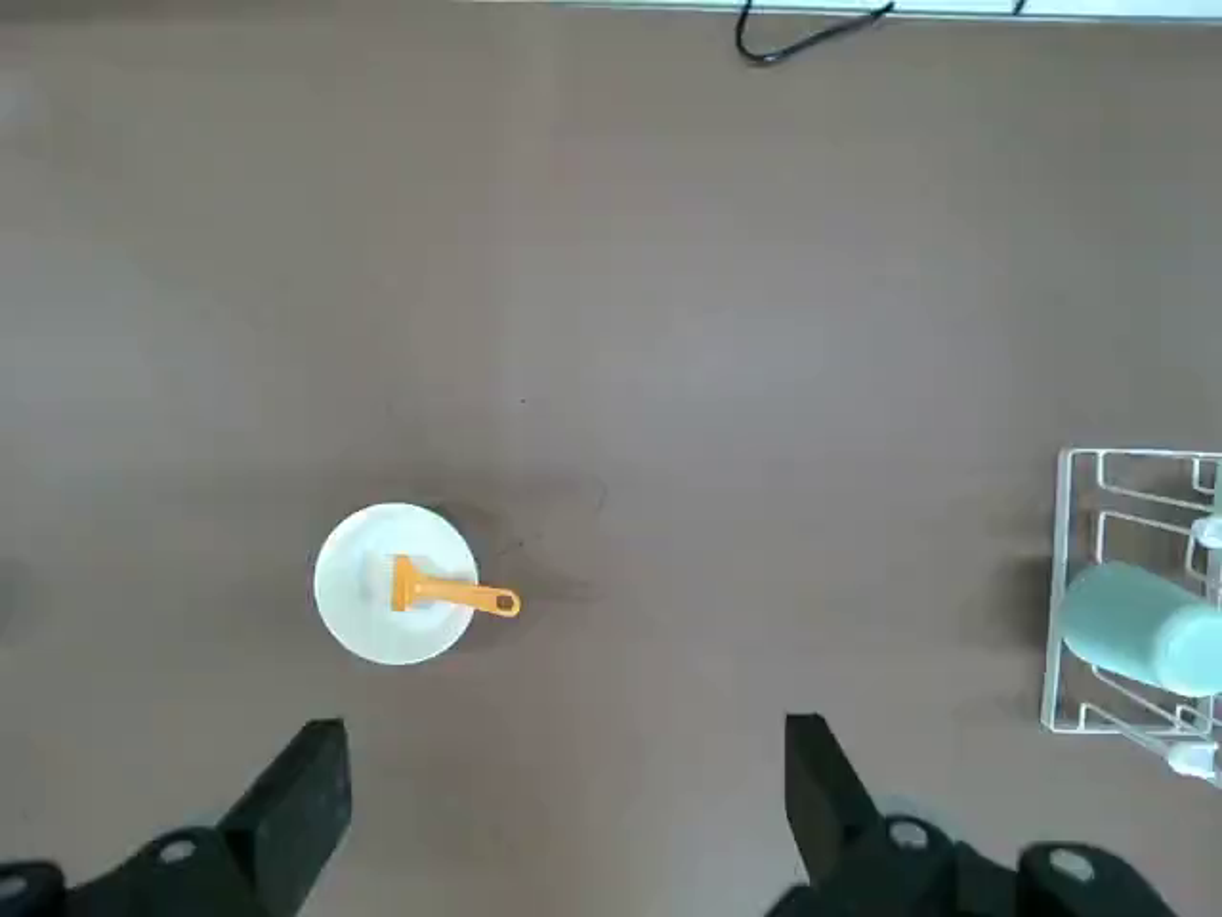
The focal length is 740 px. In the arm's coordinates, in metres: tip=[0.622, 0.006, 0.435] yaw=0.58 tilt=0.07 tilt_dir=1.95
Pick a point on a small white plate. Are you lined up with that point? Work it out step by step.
Small white plate: at (392, 639)
Spot straight below the gripper: (596, 507)
Error right in the picture ≈ -0.156 m
Error up in the picture ≈ -0.095 m
Picture right, in the arm's axes = (cos(yaw), sin(yaw)) = (cos(0.58), sin(0.58)) = (0.836, 0.548)
Picture up, in the arm's axes = (-sin(yaw), cos(yaw)) = (-0.548, 0.836)
Move = error right · picture right + error up · picture up = -0.156 · (0.836, 0.548) + (-0.095) · (-0.548, 0.836) = (-0.078, -0.165) m
Goal = tip + move = (0.622, 0.006) + (-0.078, -0.165) = (0.544, -0.159) m
Length of the move = √((-0.078)² + (-0.165)²) = 0.183 m
Lined up (within 0.02 m)? 0.183 ≥ 0.02, so no
